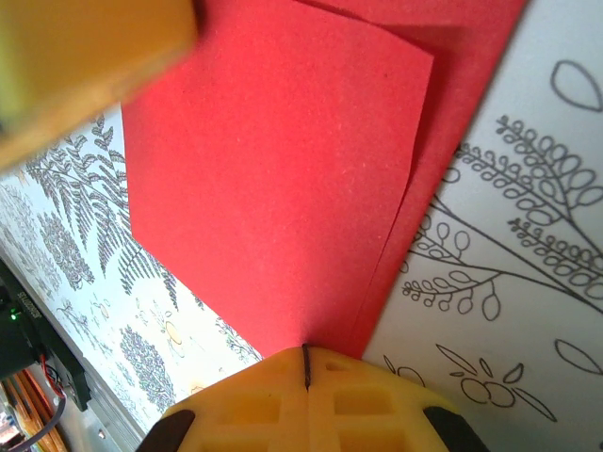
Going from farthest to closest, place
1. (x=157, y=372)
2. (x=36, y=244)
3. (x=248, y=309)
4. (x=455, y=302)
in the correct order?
(x=36, y=244)
(x=157, y=372)
(x=248, y=309)
(x=455, y=302)

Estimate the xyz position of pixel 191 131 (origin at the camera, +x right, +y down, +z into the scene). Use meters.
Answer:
(-0.028, -0.023, 0.090)

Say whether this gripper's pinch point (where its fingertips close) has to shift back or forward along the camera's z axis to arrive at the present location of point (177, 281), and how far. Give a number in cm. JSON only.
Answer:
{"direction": "forward", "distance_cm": 3.5}

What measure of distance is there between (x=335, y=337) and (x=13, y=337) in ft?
1.292

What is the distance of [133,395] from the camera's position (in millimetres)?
234

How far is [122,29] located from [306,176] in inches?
1.56

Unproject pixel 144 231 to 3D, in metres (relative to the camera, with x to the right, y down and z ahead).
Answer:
(-0.057, 0.002, 0.130)

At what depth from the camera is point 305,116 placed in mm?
66

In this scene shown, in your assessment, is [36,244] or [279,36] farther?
[36,244]

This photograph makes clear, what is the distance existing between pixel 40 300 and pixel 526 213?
404mm

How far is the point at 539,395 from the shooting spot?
0.190 feet

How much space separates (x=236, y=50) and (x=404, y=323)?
62mm

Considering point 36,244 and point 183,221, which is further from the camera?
point 36,244

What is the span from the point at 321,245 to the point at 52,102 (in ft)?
0.168

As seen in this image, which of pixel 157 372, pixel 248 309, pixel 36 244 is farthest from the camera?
pixel 36 244

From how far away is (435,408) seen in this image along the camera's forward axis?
0.204 feet

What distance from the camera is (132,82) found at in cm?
7.4

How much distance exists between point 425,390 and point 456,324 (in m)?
0.015

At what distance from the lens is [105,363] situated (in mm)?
251

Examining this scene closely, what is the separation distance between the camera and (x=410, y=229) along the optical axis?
6.1cm

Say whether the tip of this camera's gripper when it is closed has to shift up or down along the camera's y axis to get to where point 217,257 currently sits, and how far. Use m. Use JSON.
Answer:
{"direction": "up", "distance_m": 0.027}

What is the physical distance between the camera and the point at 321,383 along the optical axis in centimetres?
7.1

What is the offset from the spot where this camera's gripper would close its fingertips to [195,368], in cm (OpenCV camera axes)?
(-4.5, 2.2, 5.4)

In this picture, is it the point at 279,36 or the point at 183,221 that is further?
the point at 183,221

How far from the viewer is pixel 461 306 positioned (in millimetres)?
61

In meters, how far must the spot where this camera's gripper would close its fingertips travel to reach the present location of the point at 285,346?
0.008

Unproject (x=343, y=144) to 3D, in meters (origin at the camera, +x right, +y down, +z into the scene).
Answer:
(0.007, -0.014, 0.063)
